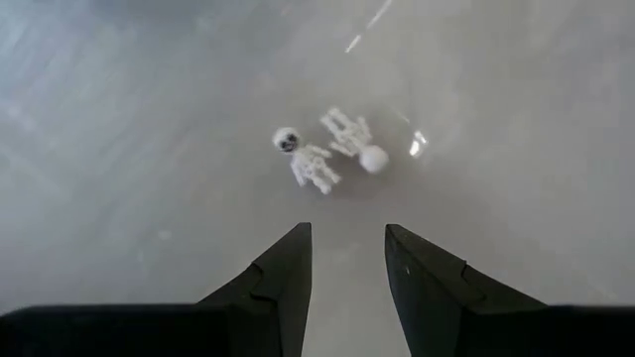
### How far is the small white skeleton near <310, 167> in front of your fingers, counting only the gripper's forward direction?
I'd say 4.5 centimeters.

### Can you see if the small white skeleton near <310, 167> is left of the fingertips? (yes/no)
yes

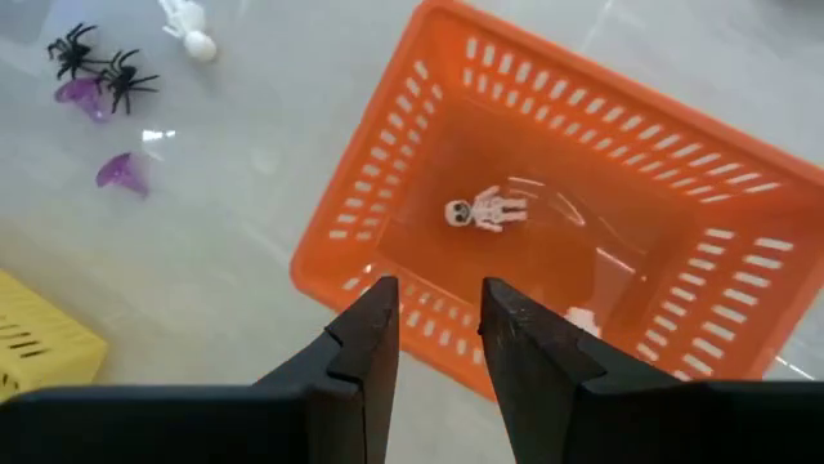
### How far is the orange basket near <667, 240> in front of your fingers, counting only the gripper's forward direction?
I'd say 7.3 centimeters.

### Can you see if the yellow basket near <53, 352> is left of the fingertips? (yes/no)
yes

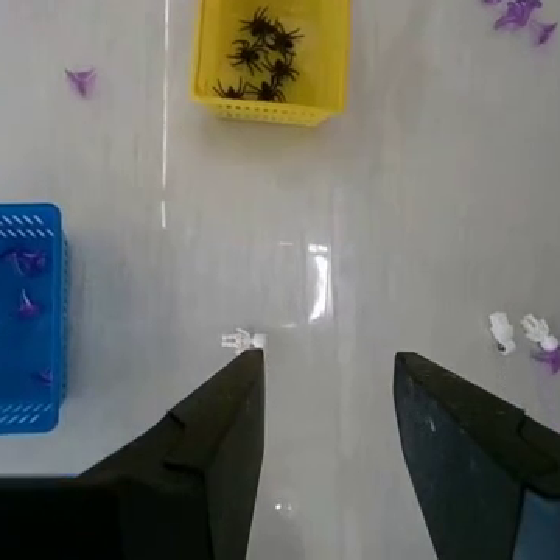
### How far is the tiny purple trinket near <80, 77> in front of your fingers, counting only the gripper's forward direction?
I'd say 34.4 centimeters.

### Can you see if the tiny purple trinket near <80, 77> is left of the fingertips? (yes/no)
yes

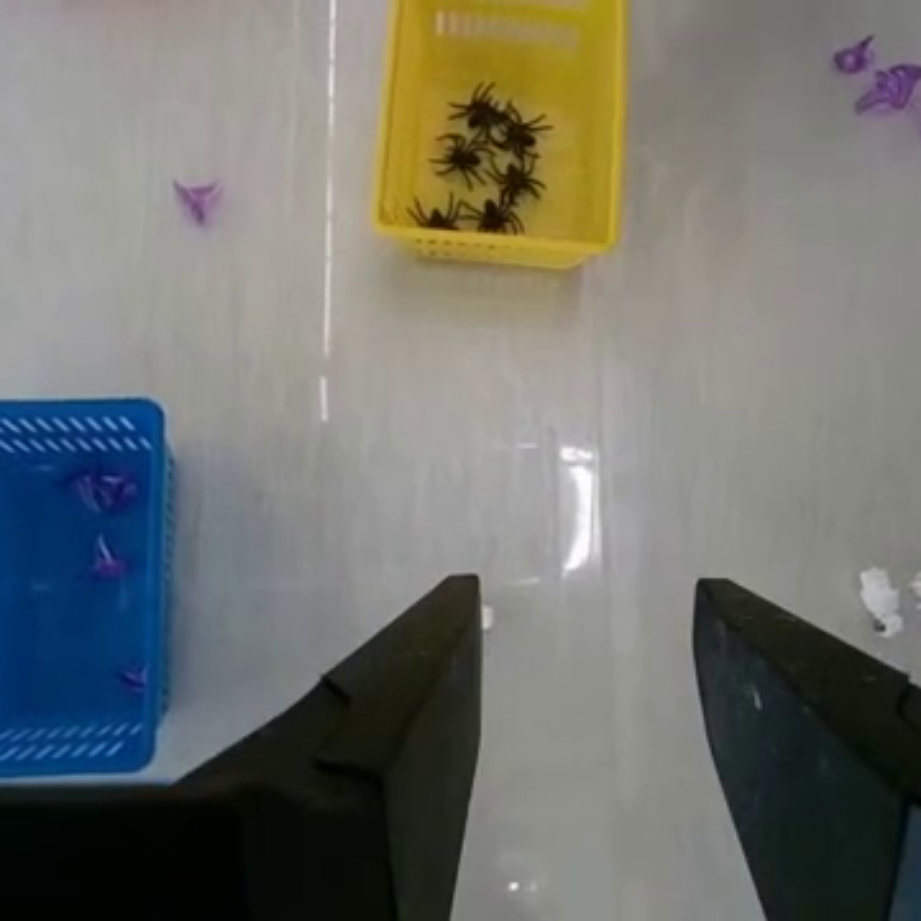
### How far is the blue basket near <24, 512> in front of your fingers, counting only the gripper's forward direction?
I'd say 26.0 centimeters.

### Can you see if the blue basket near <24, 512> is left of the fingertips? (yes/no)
yes

